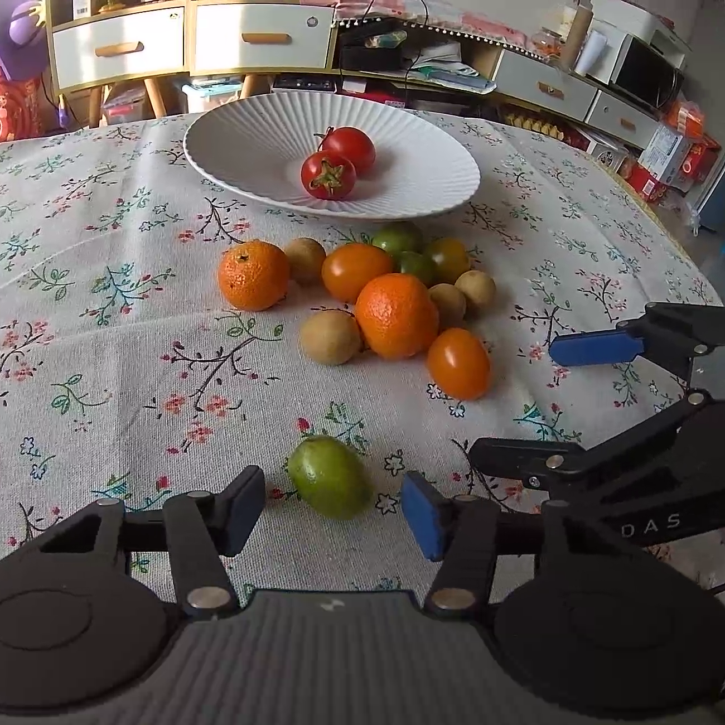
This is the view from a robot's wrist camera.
(1) Would the claim 'the brown round fruit at pixel (305,252) sits to the left of the orange tomato at pixel (457,361) from the camera's view' be a mistake?
Solution: No
(2) Which arrow key, left or right, moves a cursor on this image from the brown round fruit at pixel (305,252) toward the orange tomato at pixel (457,361)?
Solution: Right
(3) If a crop mistakenly cut the part of the white ribbed plate at pixel (253,144) out of the photo, which half was kept, left or right?
Solution: Right
